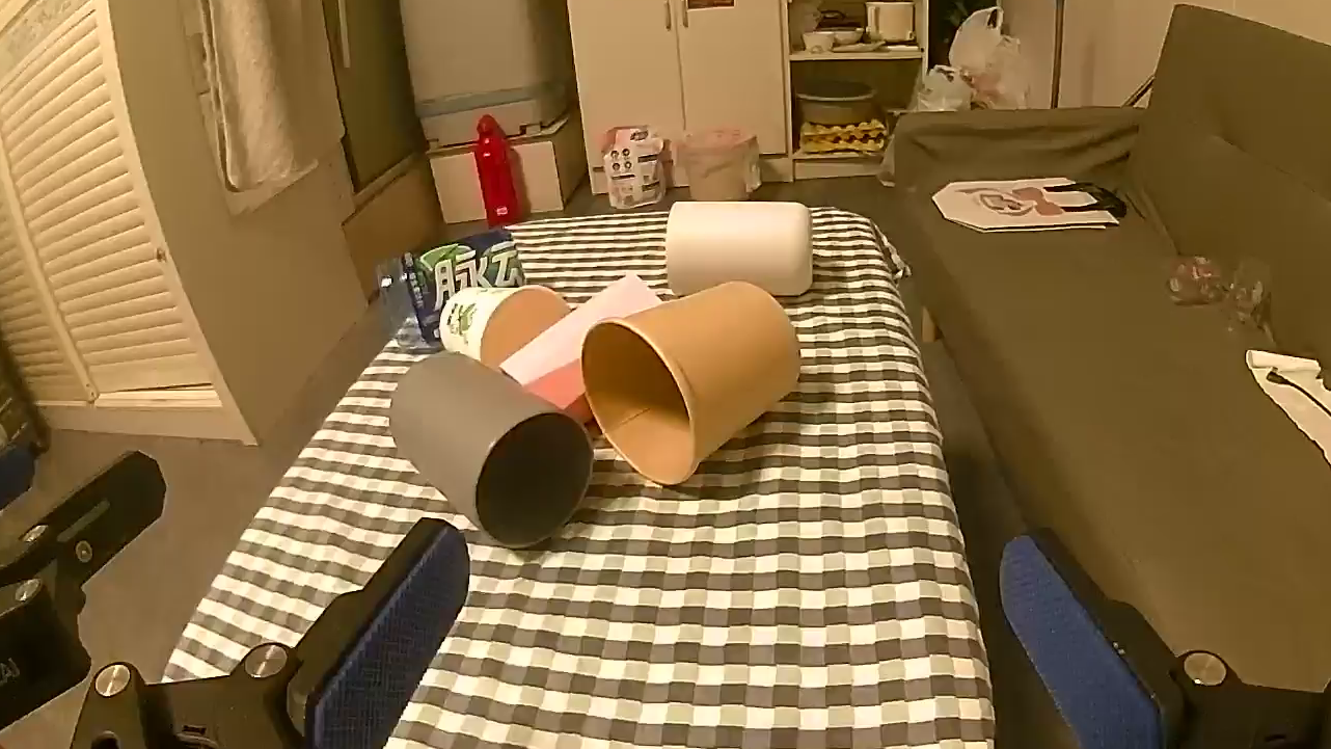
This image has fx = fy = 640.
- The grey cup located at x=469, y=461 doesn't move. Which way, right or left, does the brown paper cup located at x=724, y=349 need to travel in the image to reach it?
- Left
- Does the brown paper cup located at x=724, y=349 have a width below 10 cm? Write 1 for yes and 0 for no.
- 1
